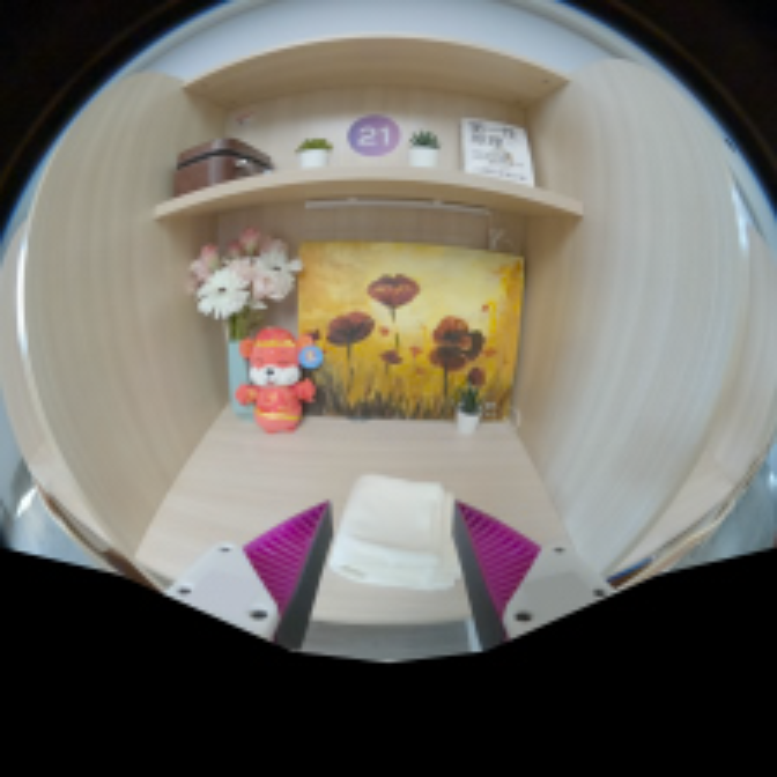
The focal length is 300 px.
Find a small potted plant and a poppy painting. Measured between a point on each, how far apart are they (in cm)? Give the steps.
Small potted plant: at (313, 150), depth ≈ 38.3 cm
Poppy painting: at (404, 327), depth ≈ 63.5 cm
Gap across the image ≈ 31.7 cm
Depth gap = 63.5 − 38.3 = 25.2 cm
Total distance = √(gap across the image² + depth gap²) = √(31.7² + 25.2²) = 40.5 cm
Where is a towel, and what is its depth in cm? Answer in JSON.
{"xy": [393, 532], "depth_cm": 39.8}
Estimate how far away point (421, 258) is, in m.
0.59
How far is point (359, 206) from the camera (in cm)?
57.3
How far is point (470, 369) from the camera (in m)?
0.66
